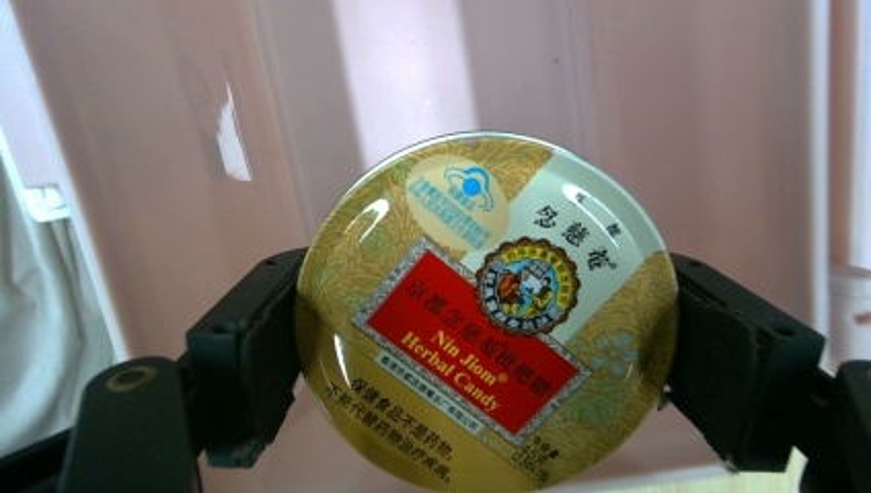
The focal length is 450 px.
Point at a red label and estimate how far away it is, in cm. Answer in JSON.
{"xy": [504, 370], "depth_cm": 7.1}
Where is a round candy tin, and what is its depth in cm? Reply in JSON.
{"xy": [487, 292], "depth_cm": 6.8}
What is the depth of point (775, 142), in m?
0.211
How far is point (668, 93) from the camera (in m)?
0.205
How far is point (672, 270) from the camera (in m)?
0.069
